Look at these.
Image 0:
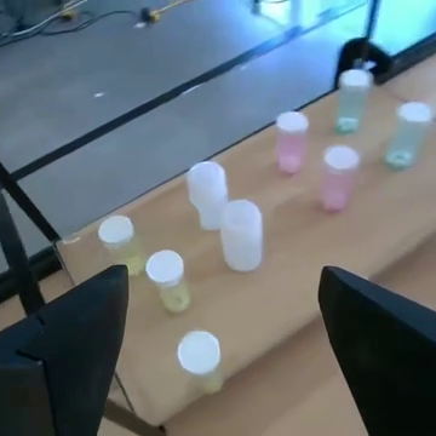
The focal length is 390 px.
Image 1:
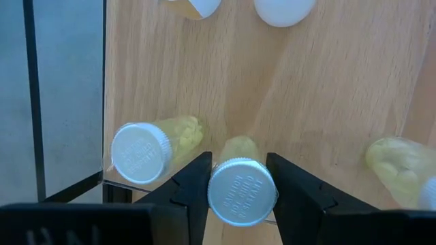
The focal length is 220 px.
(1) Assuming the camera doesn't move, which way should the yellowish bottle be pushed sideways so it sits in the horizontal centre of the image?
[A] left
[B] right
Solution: B
